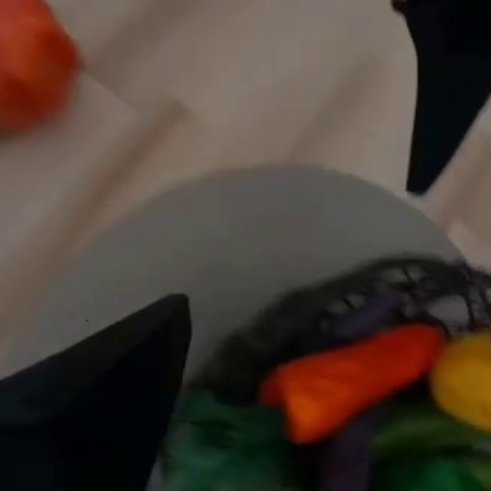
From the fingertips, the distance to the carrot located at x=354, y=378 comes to 15.8 cm.
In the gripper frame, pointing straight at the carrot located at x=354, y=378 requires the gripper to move down.
